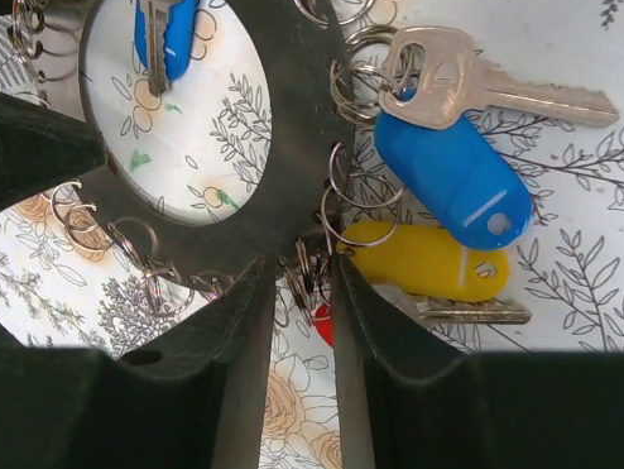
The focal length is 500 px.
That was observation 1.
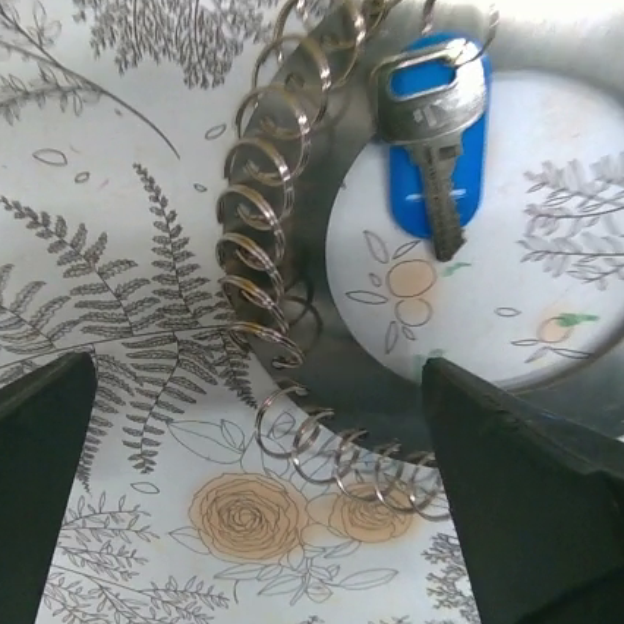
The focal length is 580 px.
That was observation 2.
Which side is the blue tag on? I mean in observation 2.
right
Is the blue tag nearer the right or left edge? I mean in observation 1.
right
